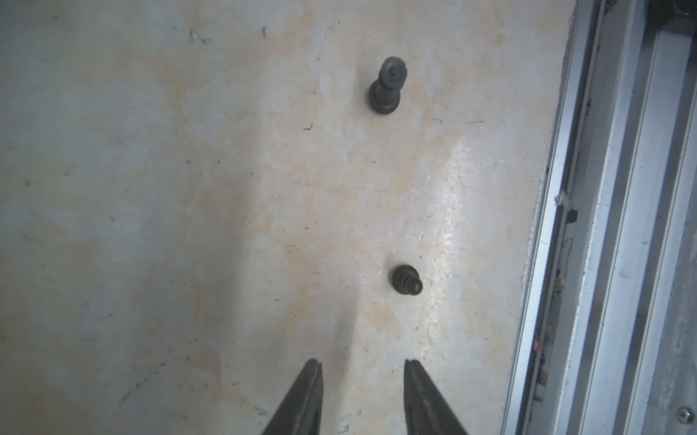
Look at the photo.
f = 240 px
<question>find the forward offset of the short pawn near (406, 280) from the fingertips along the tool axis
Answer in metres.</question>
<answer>Roughly 0.035 m.</answer>
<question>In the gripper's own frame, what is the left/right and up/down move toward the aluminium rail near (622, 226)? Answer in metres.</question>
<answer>You'd move 0.157 m right and 0.024 m up.</answer>
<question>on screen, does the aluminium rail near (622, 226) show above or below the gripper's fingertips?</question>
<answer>In the camera image, the aluminium rail near (622, 226) is above the gripper's fingertips.</answer>
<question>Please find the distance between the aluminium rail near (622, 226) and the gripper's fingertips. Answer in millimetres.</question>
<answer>roughly 171 mm</answer>
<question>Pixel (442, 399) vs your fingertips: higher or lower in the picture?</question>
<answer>In the picture, pixel (442, 399) appears lower than the fingertips.</answer>
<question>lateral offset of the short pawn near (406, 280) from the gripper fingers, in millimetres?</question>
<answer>About 26 mm right, I think.</answer>
